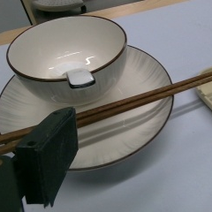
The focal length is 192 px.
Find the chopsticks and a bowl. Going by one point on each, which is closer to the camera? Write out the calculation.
Chopsticks: at (127, 100), depth: about 18.0 cm
Bowl: at (70, 53), depth: about 23.2 cm
Compare the depths: 18.0 < 23.2
Answer: chopsticks
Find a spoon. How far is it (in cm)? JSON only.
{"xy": [79, 78], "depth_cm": 13.1}
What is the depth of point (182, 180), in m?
0.170
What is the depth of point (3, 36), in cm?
38.0
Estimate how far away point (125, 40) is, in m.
0.187
